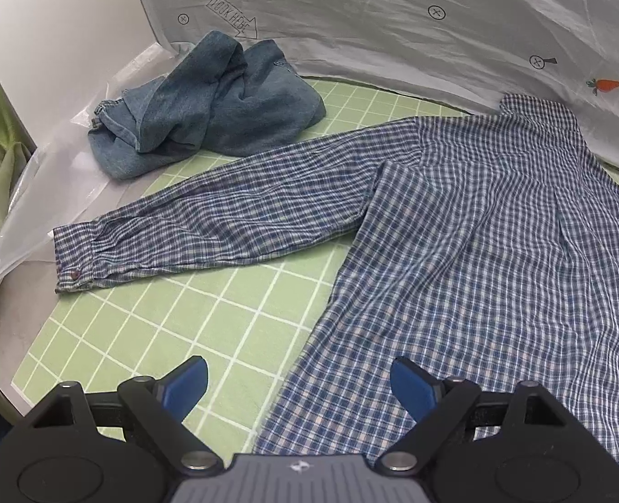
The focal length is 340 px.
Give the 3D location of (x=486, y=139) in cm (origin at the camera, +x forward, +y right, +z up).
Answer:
(44.5, 26.6, 17.4)

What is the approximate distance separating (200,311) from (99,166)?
32.7cm

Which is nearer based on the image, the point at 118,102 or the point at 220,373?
the point at 220,373

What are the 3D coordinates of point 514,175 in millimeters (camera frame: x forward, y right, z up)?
(377, 267, 104)

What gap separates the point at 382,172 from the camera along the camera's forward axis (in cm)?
33.0

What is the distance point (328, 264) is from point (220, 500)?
0.894 ft

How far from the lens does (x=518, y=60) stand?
431 millimetres

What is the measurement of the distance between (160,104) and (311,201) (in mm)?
234

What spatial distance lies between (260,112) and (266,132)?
0.098 feet

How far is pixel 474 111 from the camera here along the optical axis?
0.516 meters

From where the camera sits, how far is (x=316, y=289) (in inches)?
11.70

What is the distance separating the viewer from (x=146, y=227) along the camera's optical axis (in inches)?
13.48

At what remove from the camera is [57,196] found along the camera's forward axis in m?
0.365

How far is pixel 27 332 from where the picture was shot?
10.59 inches

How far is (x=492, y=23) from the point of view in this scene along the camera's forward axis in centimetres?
40.2

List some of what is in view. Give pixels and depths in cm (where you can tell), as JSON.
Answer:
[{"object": "green grid-lined mat", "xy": [208, 314], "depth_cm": 28.3}, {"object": "clear plastic sheet", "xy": [27, 223]}, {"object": "pale printed sheet", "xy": [390, 19], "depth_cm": 47.7}]

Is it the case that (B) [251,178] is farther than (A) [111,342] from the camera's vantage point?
Yes
